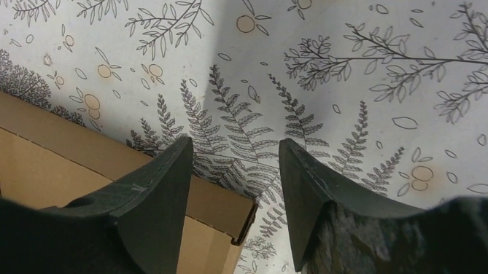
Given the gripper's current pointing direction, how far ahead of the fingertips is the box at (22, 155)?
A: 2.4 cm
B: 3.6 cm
B
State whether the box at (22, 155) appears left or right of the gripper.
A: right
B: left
B
